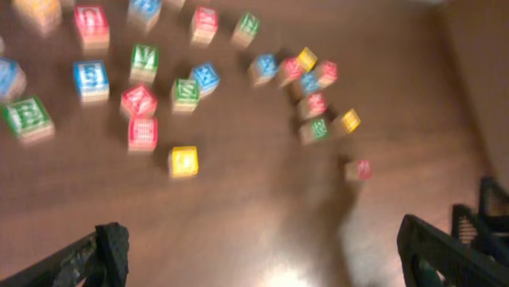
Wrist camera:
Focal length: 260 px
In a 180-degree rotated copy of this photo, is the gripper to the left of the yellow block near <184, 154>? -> yes
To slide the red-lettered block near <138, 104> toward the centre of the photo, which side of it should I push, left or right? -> left
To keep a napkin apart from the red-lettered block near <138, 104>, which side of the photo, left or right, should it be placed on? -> right
